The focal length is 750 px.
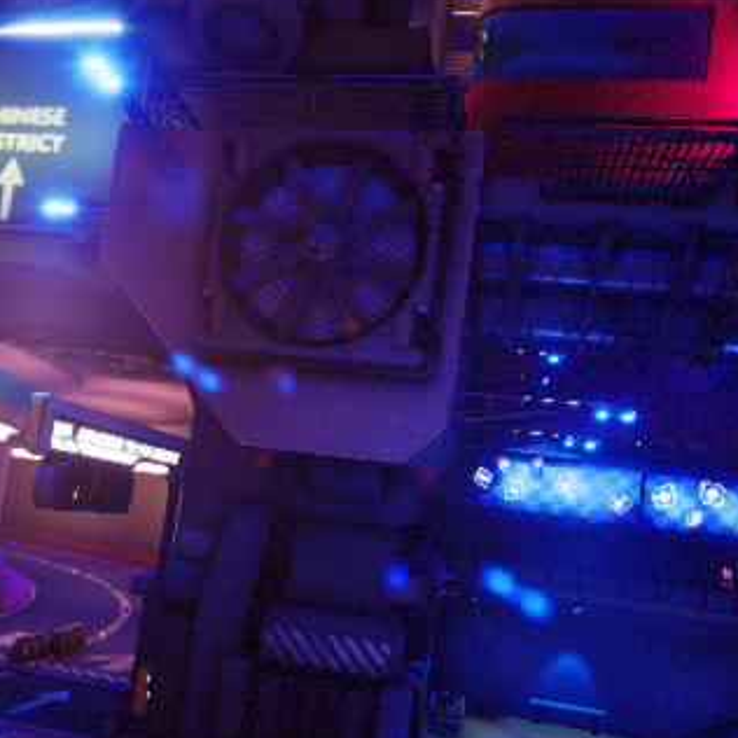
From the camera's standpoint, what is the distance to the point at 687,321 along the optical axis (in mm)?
15710

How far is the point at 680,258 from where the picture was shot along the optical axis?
15.0m

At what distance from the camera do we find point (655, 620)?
2442 centimetres

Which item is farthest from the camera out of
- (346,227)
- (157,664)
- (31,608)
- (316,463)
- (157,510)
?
(157,510)

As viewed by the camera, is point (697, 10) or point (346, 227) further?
point (697, 10)

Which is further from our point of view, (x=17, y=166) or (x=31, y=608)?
(x=31, y=608)

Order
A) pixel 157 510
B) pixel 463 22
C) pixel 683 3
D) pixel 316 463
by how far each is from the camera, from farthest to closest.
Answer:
pixel 463 22 > pixel 157 510 > pixel 683 3 > pixel 316 463

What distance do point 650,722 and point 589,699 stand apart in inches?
79.0

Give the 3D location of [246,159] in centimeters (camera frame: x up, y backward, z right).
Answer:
(364, -1400, -225)

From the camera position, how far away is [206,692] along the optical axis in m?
16.1

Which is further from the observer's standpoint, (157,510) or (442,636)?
(157,510)

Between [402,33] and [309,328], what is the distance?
10464 millimetres

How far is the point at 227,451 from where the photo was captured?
1910 centimetres

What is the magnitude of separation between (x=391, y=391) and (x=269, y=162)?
4.71 metres

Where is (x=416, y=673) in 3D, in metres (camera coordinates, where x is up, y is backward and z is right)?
(-7.48, -17.42, 1.15)

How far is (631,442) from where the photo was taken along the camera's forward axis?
108ft

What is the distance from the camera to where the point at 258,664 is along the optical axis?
50.5 feet

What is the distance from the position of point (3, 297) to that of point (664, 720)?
25568 millimetres

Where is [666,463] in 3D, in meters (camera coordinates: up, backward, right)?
(-4.28, -32.38, 12.67)

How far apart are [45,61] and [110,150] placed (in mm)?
3472

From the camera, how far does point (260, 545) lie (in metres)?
17.8

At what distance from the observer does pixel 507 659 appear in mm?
24846

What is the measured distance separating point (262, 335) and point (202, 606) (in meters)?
7.44
